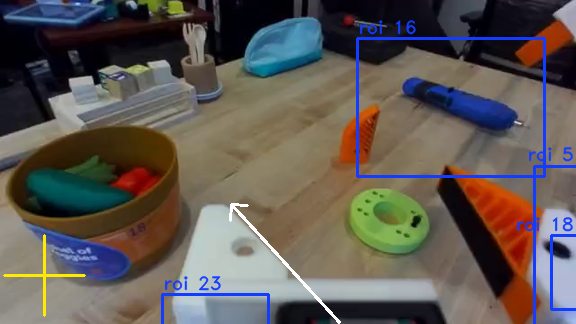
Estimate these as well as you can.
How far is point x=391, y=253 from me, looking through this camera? About 355 millimetres
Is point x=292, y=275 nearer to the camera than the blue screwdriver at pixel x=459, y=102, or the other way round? Point x=292, y=275
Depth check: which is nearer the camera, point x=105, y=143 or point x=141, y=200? Point x=141, y=200
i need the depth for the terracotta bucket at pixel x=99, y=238 About 266 millimetres
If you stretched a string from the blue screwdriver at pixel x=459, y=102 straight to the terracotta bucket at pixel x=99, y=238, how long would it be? About 592 millimetres
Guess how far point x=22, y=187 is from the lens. About 283 millimetres
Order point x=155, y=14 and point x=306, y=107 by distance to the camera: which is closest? Point x=306, y=107
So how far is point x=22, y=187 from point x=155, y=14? About 1400 millimetres
